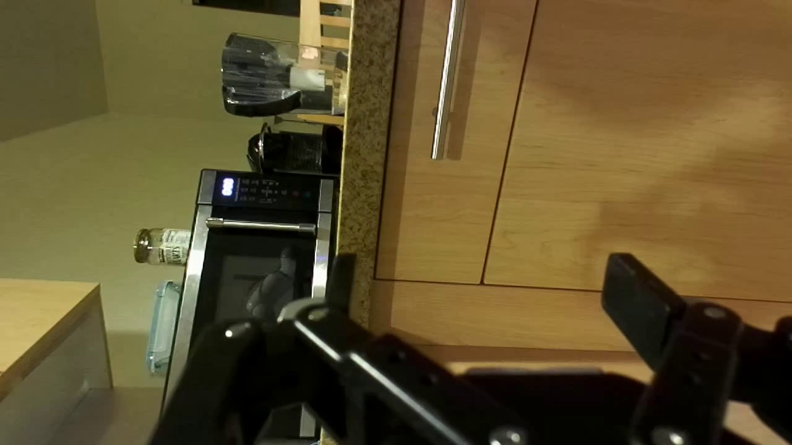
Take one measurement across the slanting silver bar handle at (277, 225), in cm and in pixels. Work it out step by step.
Actual size ≈ 21.0 cm
Edges: (206, 222), (316, 228)
Size in pixels = √((316 - 206)² + (228 - 222)²) = 110 px
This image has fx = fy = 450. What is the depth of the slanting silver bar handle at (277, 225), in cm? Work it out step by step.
Distance from the camera = focal length × actual size / size in pixels = 450 × 21.0 / 110 = 85.9 cm
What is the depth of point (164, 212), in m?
2.600
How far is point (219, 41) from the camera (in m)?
4.229
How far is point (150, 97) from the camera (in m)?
4.308
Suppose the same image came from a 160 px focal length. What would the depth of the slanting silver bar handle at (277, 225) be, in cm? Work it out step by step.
Distance from the camera = focal length × actual size / size in pixels = 160 × 21.0 / 110 = 30.5 cm
